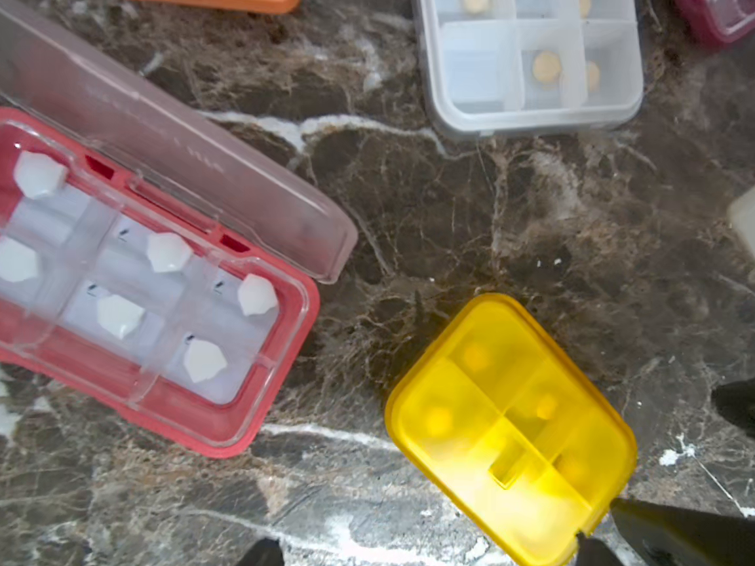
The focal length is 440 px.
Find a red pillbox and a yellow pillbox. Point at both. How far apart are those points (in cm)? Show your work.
Red pillbox: pixel (96, 305), depth ≈ 15.1 cm
Yellow pillbox: pixel (511, 432), depth ≈ 17.2 cm
Difference across the image ≈ 15.3 cm
Depth difference = 17.2 − 15.1 = 2.1 cm
Distance = √(difference across the image² + depth difference²) = √(15.3² + 2.1²) = 15.4 cm
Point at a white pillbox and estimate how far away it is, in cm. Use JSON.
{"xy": [528, 36], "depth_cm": 17.6}
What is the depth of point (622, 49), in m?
0.188
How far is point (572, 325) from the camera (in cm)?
20.0
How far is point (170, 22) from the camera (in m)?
0.160
